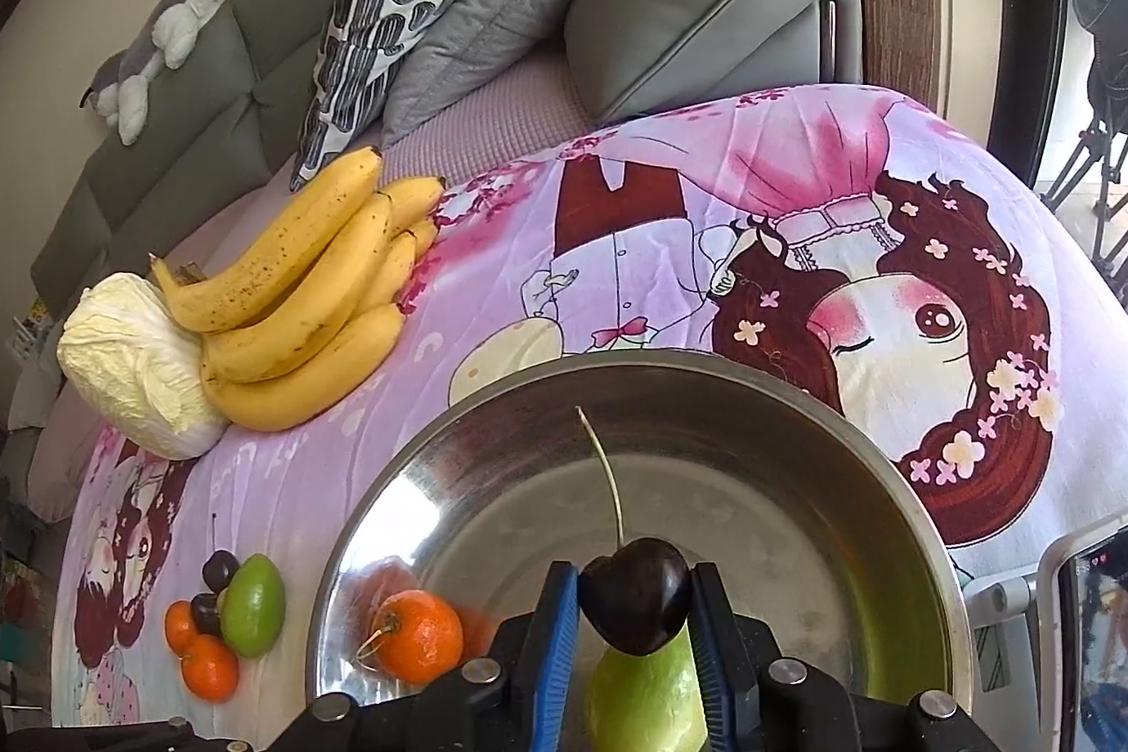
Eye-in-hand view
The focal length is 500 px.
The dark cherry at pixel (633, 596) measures 1.1 in across.
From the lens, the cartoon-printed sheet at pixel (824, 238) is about 8.9 in away.
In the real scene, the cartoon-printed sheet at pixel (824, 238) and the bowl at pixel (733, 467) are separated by 5.3 in, point to point.
